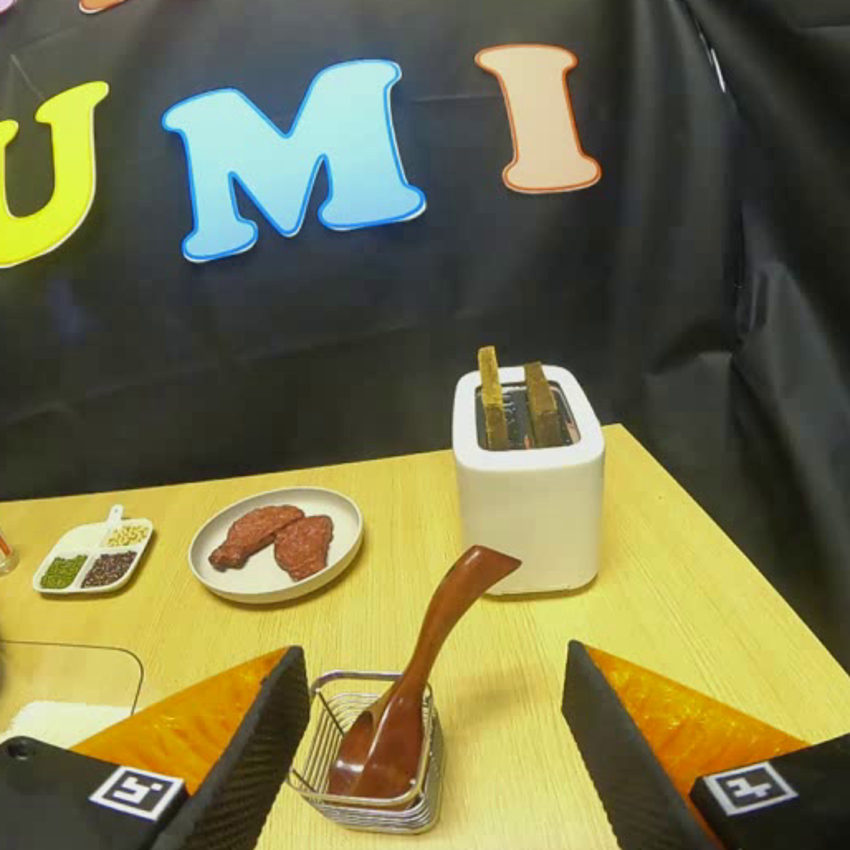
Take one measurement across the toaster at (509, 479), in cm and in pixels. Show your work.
Actual size ≈ 11.4 cm
Edges: (458, 485), (602, 471)
Size in pixels = √((602 − 458)² + (485 − 471)²) = 145 px
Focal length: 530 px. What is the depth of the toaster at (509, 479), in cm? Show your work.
Distance = focal length × actual size ÷ size in pixels = 530 × 11.4 ÷ 145 = 41.7 cm
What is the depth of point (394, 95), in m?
0.639
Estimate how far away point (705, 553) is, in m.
0.475
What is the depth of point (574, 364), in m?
0.875
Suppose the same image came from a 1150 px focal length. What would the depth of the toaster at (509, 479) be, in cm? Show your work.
Distance = focal length × actual size ÷ size in pixels = 1150 × 11.4 ÷ 145 = 90.4 cm
